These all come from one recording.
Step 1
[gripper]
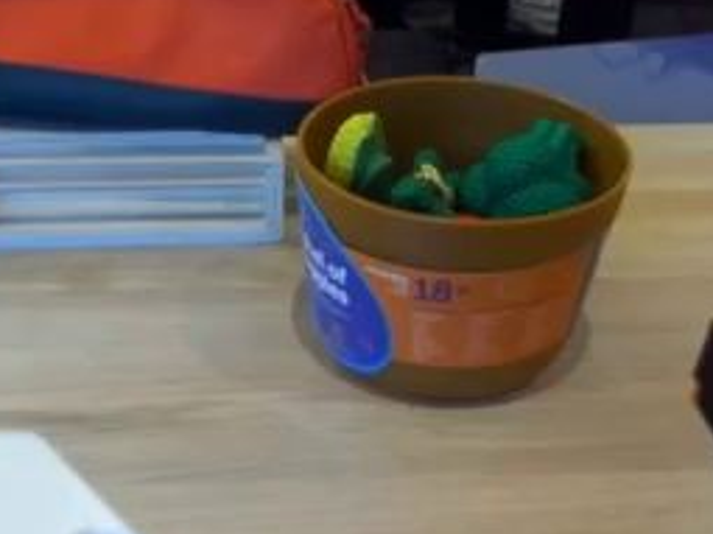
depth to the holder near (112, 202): 55.1 cm
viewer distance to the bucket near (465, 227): 39.0 cm
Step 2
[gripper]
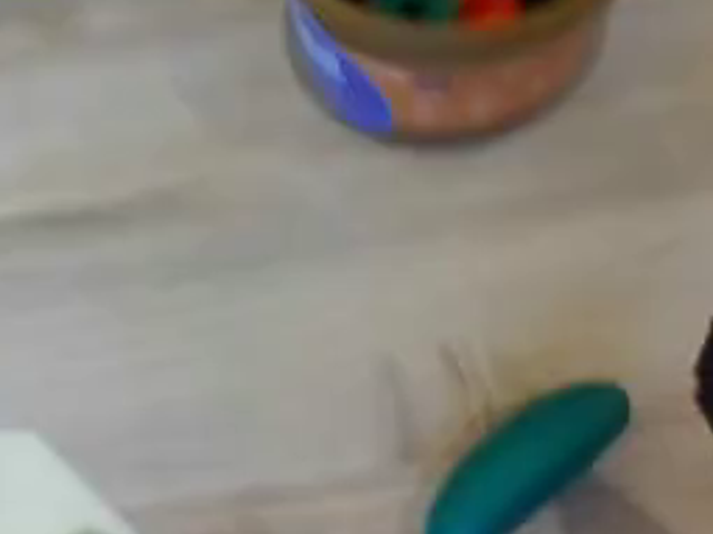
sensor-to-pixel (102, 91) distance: 46.6 cm
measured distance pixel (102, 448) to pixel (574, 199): 21.9 cm
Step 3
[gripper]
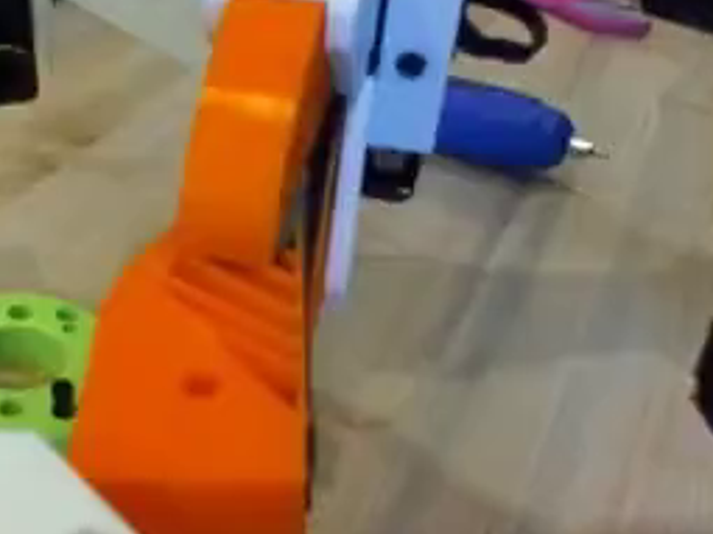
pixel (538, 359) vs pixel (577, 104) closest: pixel (538, 359)
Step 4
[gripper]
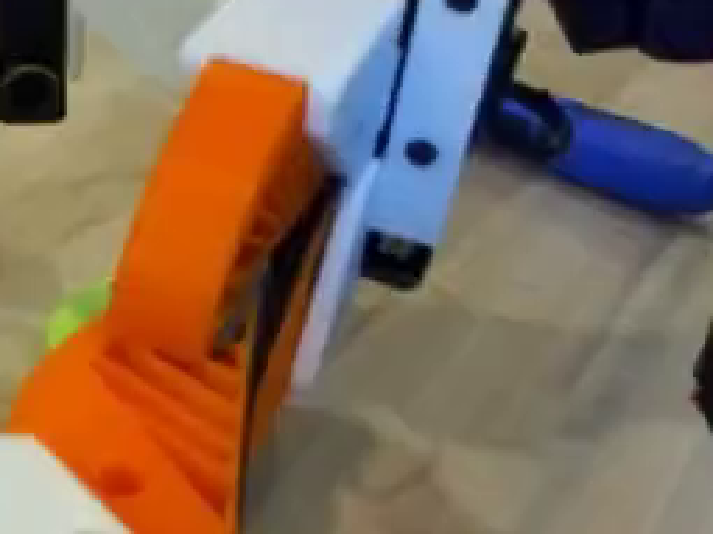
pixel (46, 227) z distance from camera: 47.8 cm
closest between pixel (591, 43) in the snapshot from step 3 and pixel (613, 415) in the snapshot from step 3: pixel (613, 415) in the snapshot from step 3
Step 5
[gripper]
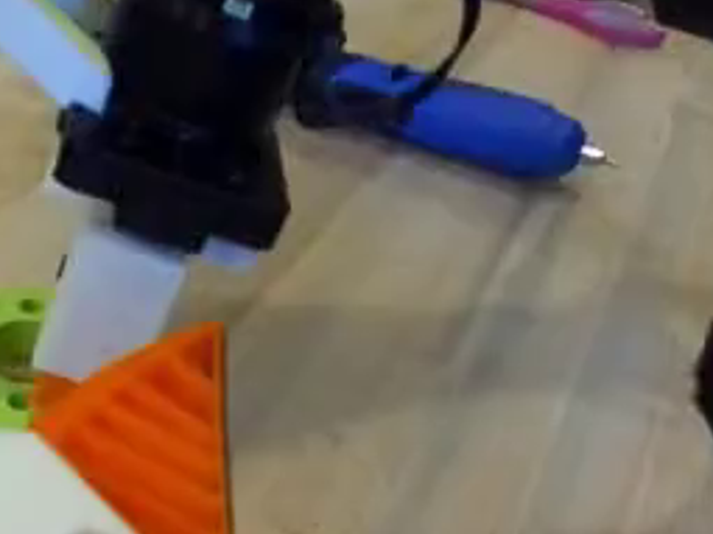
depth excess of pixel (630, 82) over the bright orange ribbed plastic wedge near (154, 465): 68.6 cm
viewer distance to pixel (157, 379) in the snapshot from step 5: 14.4 cm
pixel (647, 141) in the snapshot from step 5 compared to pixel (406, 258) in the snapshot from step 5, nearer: pixel (406, 258) in the snapshot from step 5
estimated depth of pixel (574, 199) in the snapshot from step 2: 43.9 cm
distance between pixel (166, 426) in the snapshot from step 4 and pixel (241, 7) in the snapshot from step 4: 9.6 cm
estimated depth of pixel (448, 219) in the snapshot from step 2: 43.6 cm
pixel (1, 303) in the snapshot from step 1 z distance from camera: 49.6 cm
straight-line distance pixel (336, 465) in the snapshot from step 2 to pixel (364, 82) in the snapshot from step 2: 14.9 cm
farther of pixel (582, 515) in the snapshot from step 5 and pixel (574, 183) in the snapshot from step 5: pixel (574, 183) in the snapshot from step 5
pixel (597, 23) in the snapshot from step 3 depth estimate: 87.5 cm
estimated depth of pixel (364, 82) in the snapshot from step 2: 40.3 cm
